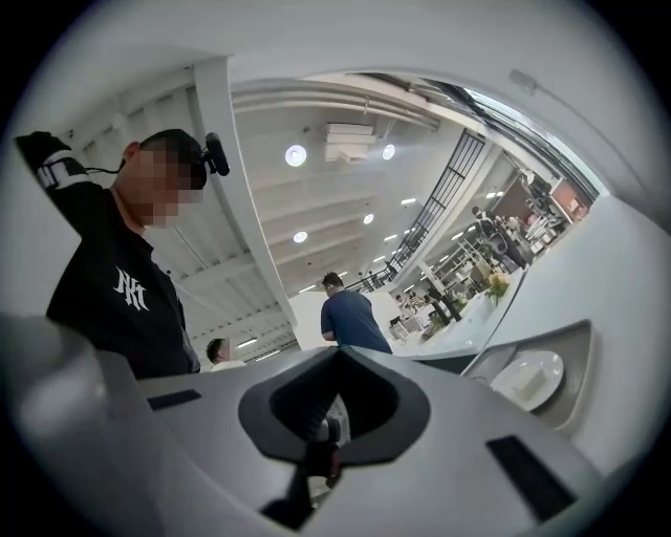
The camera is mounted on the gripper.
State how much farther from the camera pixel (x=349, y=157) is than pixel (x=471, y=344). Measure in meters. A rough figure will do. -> 3.3
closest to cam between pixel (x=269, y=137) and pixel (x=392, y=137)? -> pixel (x=269, y=137)
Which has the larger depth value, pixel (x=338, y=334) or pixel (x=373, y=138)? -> pixel (x=373, y=138)
